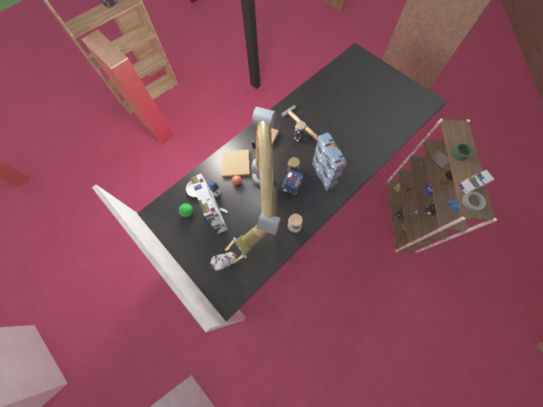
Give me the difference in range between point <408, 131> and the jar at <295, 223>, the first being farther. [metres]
0.34 m

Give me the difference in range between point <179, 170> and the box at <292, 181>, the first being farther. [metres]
1.16 m

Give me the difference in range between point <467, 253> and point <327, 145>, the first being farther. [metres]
0.97 m

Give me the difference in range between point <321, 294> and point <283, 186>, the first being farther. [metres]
0.68 m

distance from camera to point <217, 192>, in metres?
1.52 m

